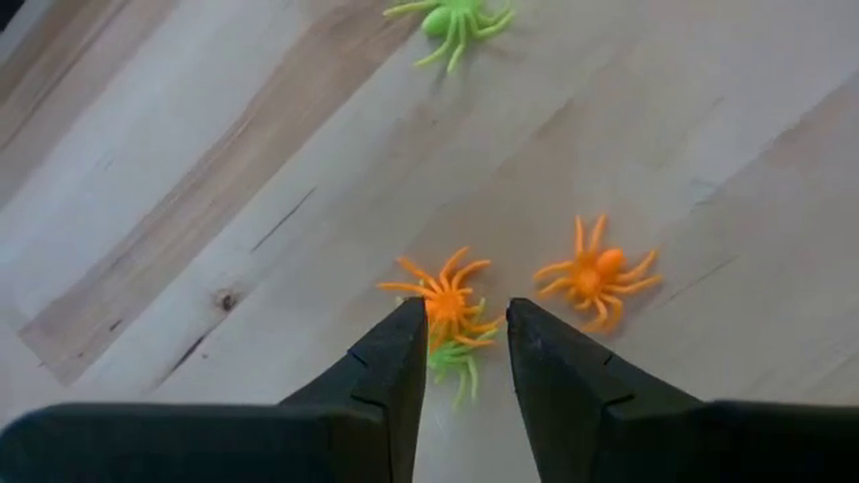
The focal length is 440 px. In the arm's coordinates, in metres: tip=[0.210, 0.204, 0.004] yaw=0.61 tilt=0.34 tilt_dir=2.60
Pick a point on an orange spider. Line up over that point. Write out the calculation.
Orange spider: pixel (442, 298)
Spot straight below the gripper: (475, 310)
Offset right in the picture ≈ -0.009 m
Offset up in the picture ≈ 0.003 m
Picture right, in the arm's axes = (cos(yaw), sin(yaw)) = (cos(0.61), sin(0.61)) = (0.820, 0.573)
Picture up, in the arm's axes = (-sin(yaw), cos(yaw)) = (-0.573, 0.820)
Move = offset right × picture right + offset up × picture up = -0.009 × (0.820, 0.573) + 0.003 × (-0.573, 0.820) = (-0.009, -0.003) m
Goal = tip + move = (0.210, 0.204) + (-0.009, -0.003) = (0.201, 0.201) m
Length of the move = √((-0.009)² + (-0.003)²) = 0.009 m
Already lined up (within 0.02 m)? 0.009 < 0.02, so yes
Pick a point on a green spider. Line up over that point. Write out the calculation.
Green spider: pixel (443, 356)
Spot straight below the gripper: (475, 310)
Offset right in the picture ≈ -0.008 m
Offset up in the picture ≈ -0.014 m
Picture right, in the arm's axes = (cos(yaw), sin(yaw)) = (cos(0.61), sin(0.61)) = (0.820, 0.573)
Picture up, in the arm's axes = (-sin(yaw), cos(yaw)) = (-0.573, 0.820)
Move = offset right × picture right + offset up × picture up = -0.008 × (0.820, 0.573) + (-0.014) × (-0.573, 0.820) = (0.001, -0.016) m
Goal = tip + move = (0.210, 0.204) + (0.001, -0.016) = (0.211, 0.188) m
Length of the move = √(0.001² + (-0.016)²) = 0.016 m
Already lined up (within 0.02 m)? 0.016 < 0.02, so yes
